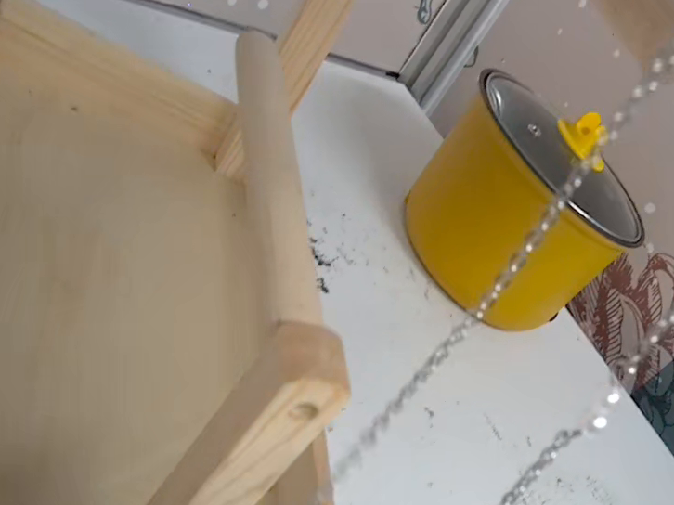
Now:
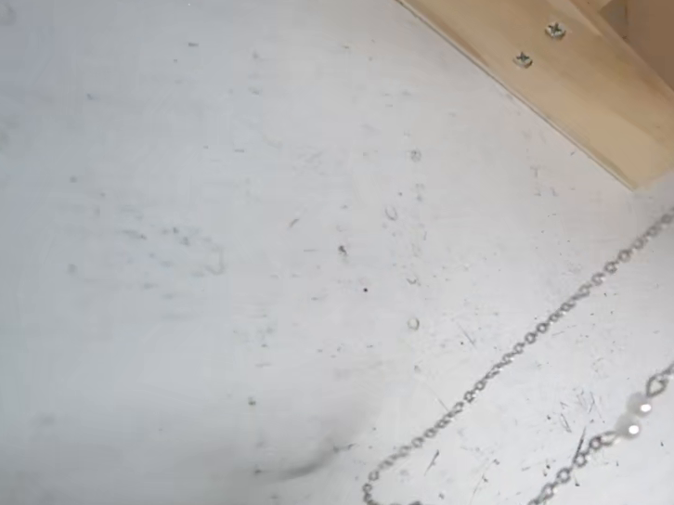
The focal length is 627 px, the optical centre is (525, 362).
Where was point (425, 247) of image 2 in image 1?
out of view
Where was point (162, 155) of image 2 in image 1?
out of view
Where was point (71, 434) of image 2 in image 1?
out of view
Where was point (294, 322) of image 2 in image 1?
out of view
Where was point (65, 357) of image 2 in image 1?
out of view
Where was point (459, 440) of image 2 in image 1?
out of view
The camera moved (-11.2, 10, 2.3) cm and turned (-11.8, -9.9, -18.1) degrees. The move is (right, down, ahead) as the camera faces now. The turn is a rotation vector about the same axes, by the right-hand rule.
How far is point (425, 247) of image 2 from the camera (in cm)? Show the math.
In image 1: out of view, so can't triangulate
Depth ≈ 17.4 cm
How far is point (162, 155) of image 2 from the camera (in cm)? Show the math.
In image 1: out of view, so can't triangulate
Depth ≈ 13.0 cm
